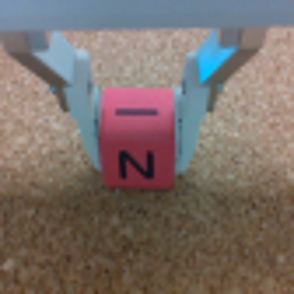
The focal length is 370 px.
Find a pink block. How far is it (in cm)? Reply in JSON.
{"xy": [138, 141], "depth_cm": 16.4}
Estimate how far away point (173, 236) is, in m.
0.167
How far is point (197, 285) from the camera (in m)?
0.153
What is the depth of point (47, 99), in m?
0.224
